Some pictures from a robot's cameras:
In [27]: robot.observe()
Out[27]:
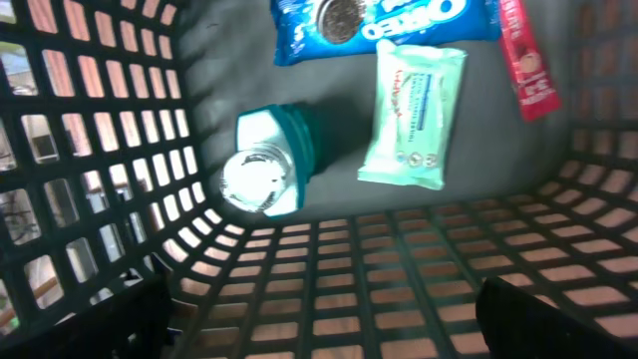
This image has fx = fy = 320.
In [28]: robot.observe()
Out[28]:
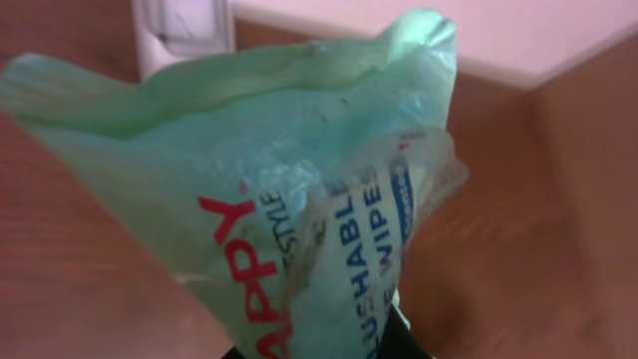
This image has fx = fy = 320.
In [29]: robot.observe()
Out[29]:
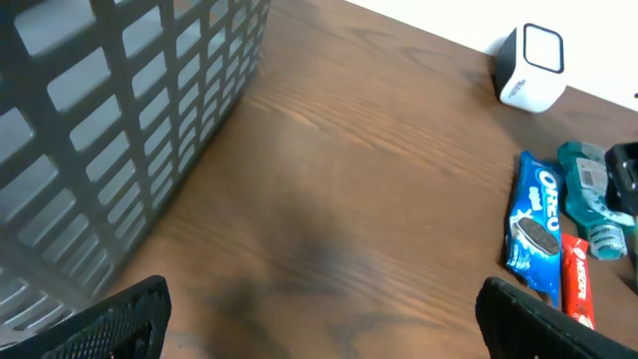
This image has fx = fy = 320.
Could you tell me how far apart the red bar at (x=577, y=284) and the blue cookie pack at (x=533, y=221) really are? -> 73 mm
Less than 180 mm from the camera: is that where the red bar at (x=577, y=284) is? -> no
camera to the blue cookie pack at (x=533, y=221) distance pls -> 359 mm
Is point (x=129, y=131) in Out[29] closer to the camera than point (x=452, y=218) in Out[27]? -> yes
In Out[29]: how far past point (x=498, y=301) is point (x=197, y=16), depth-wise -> 87 mm
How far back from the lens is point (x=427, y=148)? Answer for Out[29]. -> 420 mm
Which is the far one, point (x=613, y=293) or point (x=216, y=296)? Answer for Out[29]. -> point (x=613, y=293)
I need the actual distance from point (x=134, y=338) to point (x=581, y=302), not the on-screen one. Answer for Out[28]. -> 814 mm
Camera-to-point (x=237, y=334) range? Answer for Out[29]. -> 250 mm
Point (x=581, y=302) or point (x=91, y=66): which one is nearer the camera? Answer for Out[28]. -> point (x=91, y=66)
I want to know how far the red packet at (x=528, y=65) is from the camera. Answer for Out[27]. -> 296 mm
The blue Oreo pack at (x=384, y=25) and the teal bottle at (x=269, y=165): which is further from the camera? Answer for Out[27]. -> the blue Oreo pack
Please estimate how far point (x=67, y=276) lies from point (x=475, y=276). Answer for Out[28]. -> 562 mm
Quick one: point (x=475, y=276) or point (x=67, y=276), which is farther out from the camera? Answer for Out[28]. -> point (x=475, y=276)
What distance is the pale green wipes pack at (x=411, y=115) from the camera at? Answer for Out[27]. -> 291 mm
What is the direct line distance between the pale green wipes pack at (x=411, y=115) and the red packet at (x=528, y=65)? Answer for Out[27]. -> 121 mm
